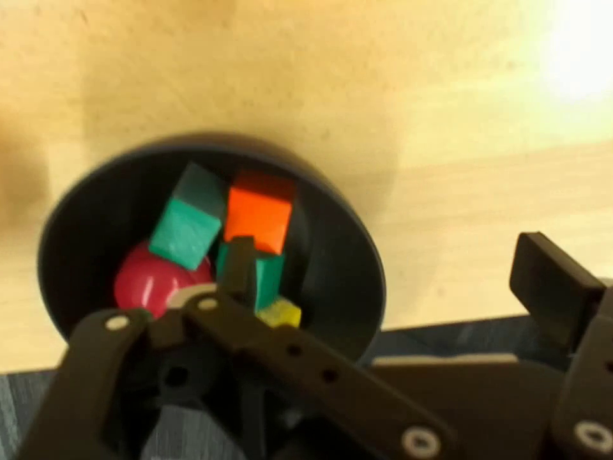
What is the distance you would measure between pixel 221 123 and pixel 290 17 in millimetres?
66

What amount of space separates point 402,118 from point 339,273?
0.317 ft

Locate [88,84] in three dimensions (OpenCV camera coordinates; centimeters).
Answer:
(-11.8, -7.9, 25.6)

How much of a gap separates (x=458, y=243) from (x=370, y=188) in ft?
0.222

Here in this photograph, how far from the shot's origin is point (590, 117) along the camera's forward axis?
0.821 feet

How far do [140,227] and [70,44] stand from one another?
0.340 ft

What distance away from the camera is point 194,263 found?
251 mm

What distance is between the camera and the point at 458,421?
0.079 m

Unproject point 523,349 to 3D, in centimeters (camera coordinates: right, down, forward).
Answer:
(65.4, 36.1, 139.4)

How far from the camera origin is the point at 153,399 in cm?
11.1

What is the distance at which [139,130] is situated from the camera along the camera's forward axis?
0.863 ft

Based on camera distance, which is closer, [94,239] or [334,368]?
[334,368]

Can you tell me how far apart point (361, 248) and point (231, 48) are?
0.123 metres

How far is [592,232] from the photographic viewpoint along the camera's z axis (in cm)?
28.3

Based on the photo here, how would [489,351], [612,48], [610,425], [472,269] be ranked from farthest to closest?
[489,351] → [472,269] → [612,48] → [610,425]

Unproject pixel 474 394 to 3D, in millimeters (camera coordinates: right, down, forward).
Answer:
(31, 30, 85)

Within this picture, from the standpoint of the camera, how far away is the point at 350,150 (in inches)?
10.38

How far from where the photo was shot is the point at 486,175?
0.268 meters

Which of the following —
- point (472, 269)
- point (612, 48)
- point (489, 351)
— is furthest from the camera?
point (489, 351)

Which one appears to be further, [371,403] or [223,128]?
[223,128]

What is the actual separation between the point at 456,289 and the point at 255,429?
232mm

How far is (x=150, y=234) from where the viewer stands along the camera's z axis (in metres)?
0.285

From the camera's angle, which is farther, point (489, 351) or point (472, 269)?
point (489, 351)
